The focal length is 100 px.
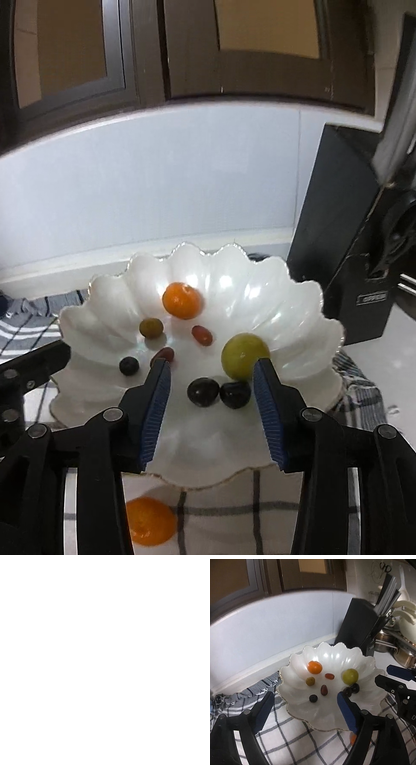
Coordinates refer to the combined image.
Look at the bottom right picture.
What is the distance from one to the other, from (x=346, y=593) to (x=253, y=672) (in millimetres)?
518

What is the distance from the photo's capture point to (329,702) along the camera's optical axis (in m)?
0.239

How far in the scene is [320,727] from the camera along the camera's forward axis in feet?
0.465

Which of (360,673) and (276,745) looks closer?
(276,745)

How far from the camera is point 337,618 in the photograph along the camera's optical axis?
15.93 inches

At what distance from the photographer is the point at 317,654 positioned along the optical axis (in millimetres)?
337

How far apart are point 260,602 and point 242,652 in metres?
0.161

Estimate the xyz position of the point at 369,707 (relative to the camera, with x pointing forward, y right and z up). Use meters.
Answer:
(0.184, 0.137, -0.105)

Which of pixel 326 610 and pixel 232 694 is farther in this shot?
pixel 326 610

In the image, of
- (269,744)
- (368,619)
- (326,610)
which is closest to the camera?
(269,744)

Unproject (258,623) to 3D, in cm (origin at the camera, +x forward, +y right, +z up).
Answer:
(23.7, -15.5, 11.4)

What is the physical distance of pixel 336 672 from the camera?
313 millimetres

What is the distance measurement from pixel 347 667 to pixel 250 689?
340 mm

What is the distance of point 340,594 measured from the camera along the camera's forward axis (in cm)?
33.8

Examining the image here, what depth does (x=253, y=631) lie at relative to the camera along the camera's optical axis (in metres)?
0.240

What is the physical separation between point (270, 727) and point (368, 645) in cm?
39.1

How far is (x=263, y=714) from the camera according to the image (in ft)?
0.234
